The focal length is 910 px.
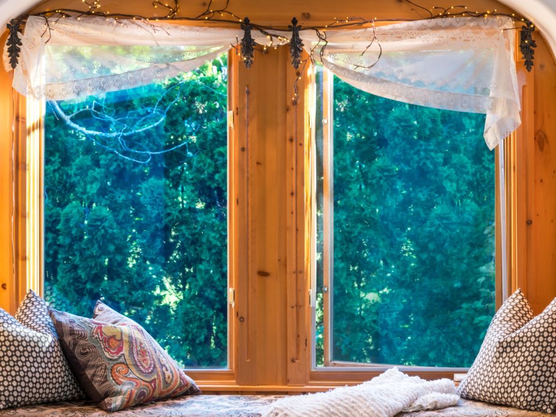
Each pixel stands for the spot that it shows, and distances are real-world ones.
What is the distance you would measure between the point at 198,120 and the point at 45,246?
86 cm

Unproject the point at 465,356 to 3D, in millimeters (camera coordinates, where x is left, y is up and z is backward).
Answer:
(-817, -645, -3973)

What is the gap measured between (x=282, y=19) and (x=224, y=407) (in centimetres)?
160

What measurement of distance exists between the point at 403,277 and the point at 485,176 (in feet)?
1.85

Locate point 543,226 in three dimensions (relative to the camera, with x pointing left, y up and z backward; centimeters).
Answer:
(-113, -7, -388)

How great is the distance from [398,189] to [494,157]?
44 centimetres

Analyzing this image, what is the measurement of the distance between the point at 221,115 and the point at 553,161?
1431 millimetres

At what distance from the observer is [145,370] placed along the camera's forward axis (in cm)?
348

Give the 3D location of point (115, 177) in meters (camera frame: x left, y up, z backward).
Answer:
(0.70, 0.13, -3.93)

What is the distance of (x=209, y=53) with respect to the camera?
372 centimetres

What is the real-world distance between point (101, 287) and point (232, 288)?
1.86 ft

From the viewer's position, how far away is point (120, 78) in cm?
369

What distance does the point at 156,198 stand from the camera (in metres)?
3.94

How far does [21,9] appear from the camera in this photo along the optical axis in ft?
12.2

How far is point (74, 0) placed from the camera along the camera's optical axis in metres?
3.83

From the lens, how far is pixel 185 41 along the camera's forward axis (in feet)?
12.2

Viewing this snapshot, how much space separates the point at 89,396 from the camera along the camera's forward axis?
3.47 meters

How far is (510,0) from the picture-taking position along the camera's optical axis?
3710 mm
